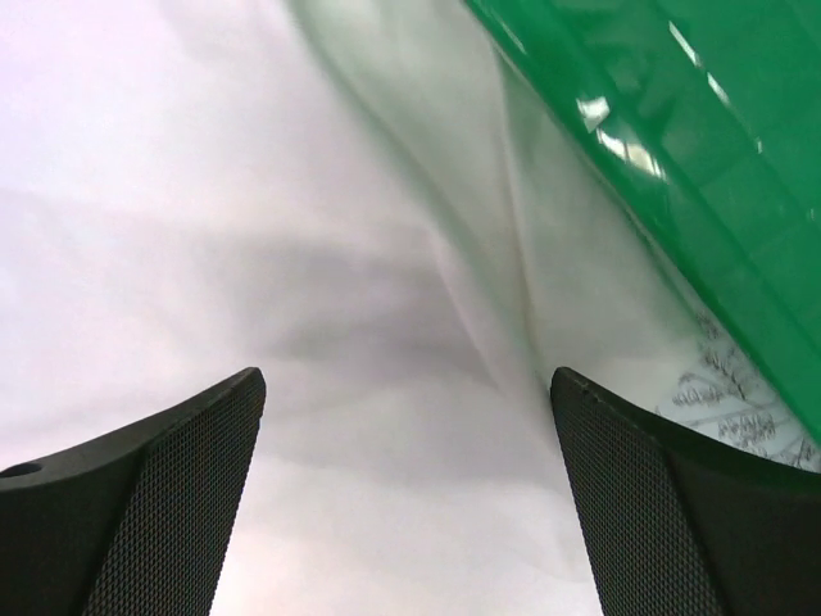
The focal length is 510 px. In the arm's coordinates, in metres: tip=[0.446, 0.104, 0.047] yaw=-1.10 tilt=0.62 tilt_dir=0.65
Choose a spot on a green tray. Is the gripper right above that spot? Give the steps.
Green tray: at (688, 96)
Going straight down, the gripper lands at: (420, 341)
Error right in the image: about 0.079 m
Error up in the image: about 0.081 m
Image right, in the arm's axes = (cos(yaw), sin(yaw)) = (cos(-1.10), sin(-1.10)) = (0.454, -0.891)
Image up, in the arm's axes = (-sin(yaw), cos(yaw)) = (0.891, 0.454)
Move = error right * image right + error up * image up = 0.079 * (0.454, -0.891) + 0.081 * (0.891, 0.454) = (0.108, -0.034) m
Goal = tip + move = (0.446, 0.104) + (0.108, -0.034) = (0.554, 0.070) m
Length of the move = sqrt(0.108^2 + (-0.034)^2) = 0.113 m
Lined up (within 0.02 m)? 0.113 >= 0.02, so no
